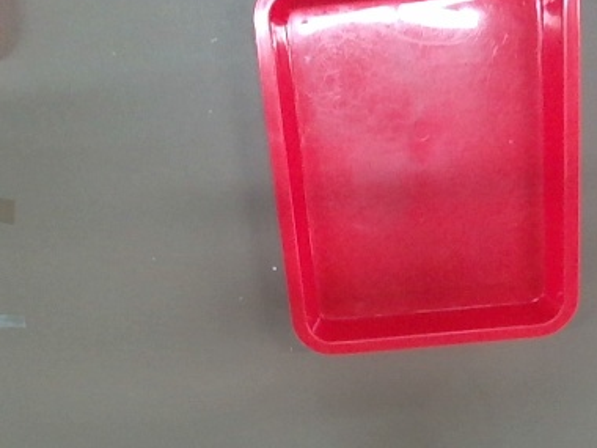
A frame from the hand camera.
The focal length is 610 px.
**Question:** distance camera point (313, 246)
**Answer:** 22.4 inches, roughly.

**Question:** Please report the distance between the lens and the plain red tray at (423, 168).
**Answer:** About 21.4 inches.

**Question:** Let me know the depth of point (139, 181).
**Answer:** I'd estimate 22.6 inches.

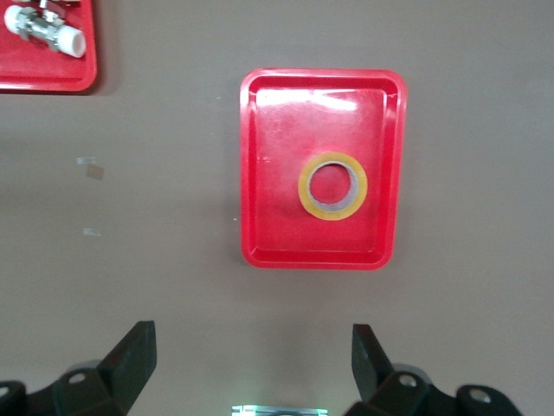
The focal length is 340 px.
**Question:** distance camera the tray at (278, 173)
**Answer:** 23.0 inches, roughly.

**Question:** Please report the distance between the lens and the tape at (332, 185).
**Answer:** About 23.1 inches.

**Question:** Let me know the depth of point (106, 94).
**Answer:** I'd estimate 22.2 inches.

